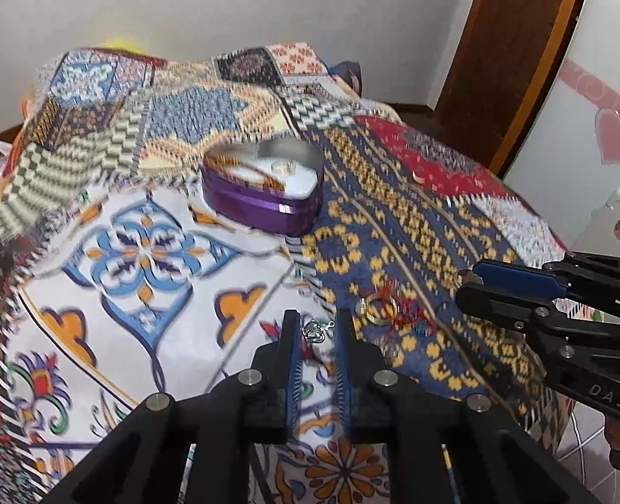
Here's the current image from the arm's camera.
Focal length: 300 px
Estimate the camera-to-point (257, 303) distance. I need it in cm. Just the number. 15.1
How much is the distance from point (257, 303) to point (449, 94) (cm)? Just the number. 222.7
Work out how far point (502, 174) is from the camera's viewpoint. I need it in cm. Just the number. 107.9
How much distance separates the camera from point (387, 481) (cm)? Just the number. 10.1
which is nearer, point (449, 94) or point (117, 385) point (117, 385)
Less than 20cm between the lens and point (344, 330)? yes
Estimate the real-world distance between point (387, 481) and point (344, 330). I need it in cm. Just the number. 7.5
